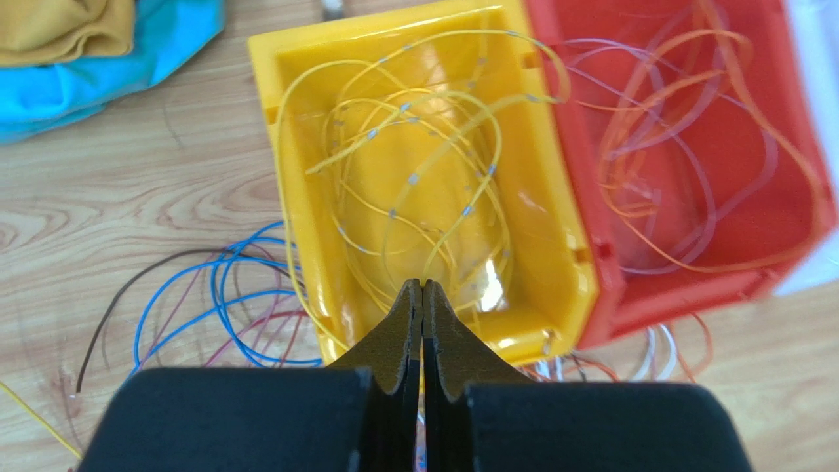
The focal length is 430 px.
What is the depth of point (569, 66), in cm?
26.2
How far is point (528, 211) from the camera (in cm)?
21.8
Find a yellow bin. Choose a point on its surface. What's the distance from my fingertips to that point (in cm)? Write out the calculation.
Where the fingertips would meet: at (423, 294), depth: about 14.9 cm
Yellow bin: at (377, 210), depth: about 25.0 cm
Ahead = object depth - fingertip depth = 25.0 - 14.9 = 10.1 cm
Right of the fingertips: about -2.8 cm
Down from the fingertips: about -3.6 cm
Distance = sqrt(ahead^2 + right^2 + down^2) = sqrt(10.1^2 + (-2.8)^2 + (-3.6)^2) = 11.1 cm
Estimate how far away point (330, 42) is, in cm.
17.6
